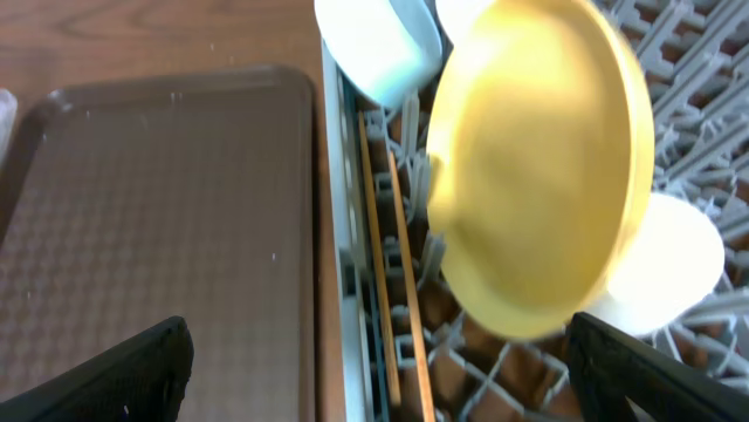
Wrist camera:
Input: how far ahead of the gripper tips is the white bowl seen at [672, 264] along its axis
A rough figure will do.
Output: 3 inches.
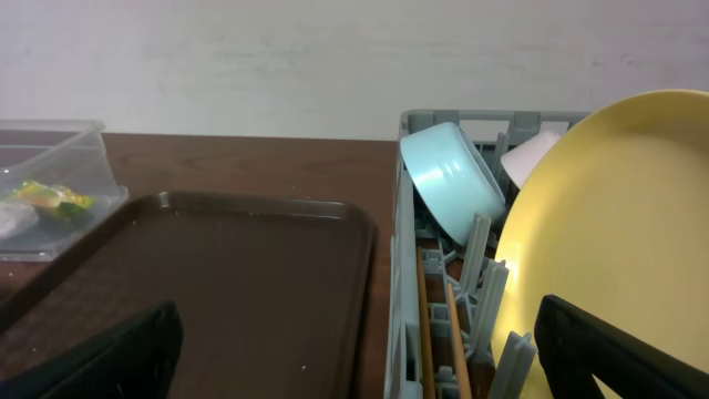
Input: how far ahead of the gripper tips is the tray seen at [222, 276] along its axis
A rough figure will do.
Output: 8 inches.
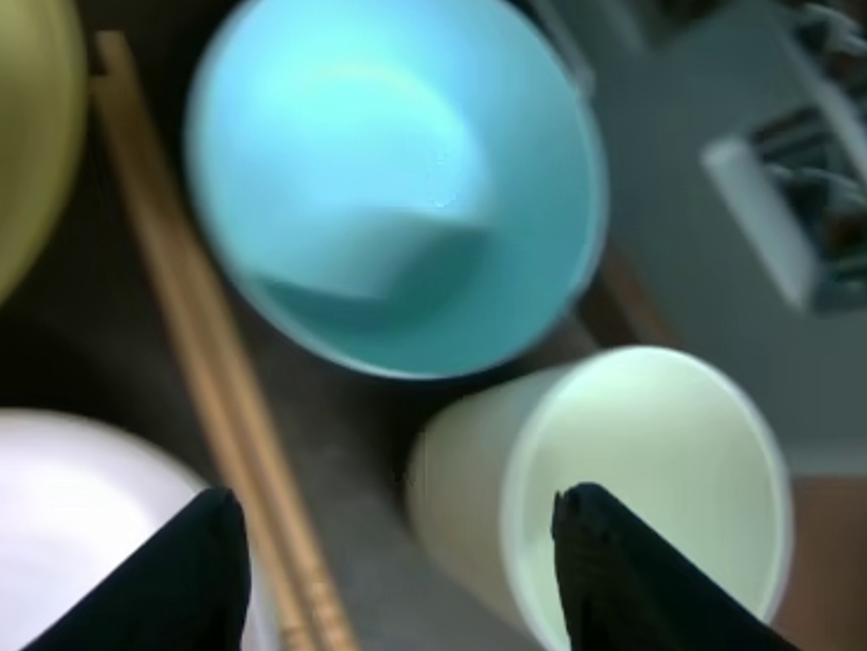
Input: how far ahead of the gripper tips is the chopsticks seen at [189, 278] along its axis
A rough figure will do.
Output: 5 inches.
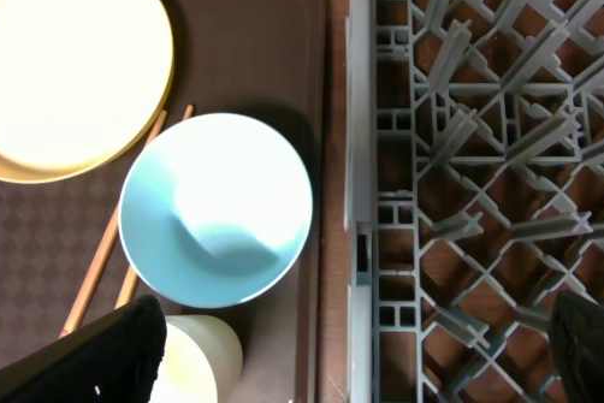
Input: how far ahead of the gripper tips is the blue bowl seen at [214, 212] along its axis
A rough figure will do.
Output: 7 inches.
